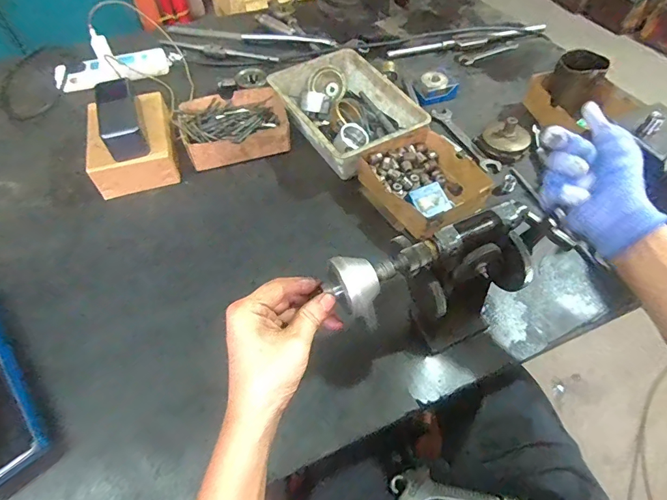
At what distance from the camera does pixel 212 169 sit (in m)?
0.668

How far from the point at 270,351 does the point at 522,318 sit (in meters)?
0.354

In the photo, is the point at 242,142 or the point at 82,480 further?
the point at 242,142

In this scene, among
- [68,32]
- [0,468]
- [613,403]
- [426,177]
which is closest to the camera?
[0,468]

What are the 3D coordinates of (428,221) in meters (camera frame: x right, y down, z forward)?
(0.127, -0.038, 0.541)

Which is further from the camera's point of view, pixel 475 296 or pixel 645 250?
pixel 475 296

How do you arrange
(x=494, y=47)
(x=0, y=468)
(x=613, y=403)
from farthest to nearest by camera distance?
(x=613, y=403) → (x=494, y=47) → (x=0, y=468)

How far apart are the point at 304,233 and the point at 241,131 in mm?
239

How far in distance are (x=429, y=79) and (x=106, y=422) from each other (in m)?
0.731

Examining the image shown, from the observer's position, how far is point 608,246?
1.292ft

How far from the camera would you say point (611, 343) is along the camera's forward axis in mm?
1100

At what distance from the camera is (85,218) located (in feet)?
1.972

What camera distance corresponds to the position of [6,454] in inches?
14.99

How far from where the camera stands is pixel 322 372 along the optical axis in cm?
45.6

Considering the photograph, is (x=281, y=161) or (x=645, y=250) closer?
(x=645, y=250)

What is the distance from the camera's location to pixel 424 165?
2.087 feet

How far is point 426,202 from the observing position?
1.936 feet

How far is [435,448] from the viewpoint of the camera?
0.565 meters

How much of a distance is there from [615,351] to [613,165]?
93.6 cm

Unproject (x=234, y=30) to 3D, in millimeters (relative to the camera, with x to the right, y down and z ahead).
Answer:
(-229, -509, 947)

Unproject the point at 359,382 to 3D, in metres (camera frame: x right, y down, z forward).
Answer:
(0.029, 0.148, 0.456)

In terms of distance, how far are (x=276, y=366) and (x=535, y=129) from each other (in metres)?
0.625

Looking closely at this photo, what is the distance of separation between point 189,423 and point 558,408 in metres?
0.939
